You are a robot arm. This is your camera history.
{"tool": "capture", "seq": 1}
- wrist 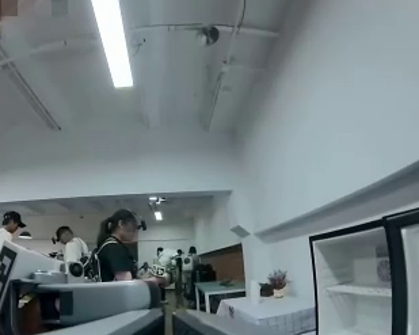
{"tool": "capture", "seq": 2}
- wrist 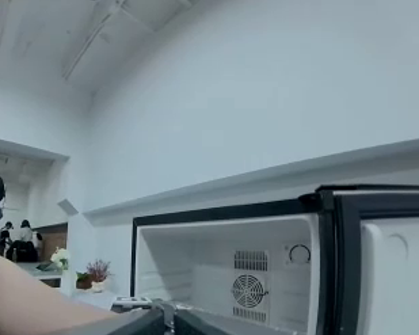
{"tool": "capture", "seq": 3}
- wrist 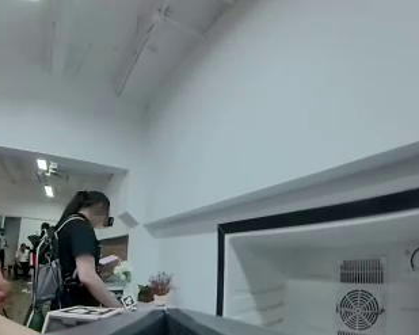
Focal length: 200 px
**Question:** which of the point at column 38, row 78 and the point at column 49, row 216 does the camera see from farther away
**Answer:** point at column 49, row 216

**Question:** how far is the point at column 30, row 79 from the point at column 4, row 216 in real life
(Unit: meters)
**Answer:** 3.34

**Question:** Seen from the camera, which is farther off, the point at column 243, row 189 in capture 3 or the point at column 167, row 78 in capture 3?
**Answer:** point at column 167, row 78 in capture 3

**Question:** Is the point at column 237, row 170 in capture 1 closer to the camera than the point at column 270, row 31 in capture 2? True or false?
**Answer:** False.

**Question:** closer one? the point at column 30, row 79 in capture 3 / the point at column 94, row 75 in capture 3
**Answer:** point at column 30, row 79 in capture 3

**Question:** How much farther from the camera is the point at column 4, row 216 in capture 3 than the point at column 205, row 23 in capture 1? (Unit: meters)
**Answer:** 1.28

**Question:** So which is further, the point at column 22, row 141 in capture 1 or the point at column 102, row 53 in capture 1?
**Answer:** point at column 22, row 141 in capture 1

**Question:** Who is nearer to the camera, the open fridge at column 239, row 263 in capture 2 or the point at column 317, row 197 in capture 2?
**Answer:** point at column 317, row 197 in capture 2

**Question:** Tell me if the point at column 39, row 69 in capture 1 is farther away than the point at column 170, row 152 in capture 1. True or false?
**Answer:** False.

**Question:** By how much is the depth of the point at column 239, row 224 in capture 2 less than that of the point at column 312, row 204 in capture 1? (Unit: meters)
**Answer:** 1.26

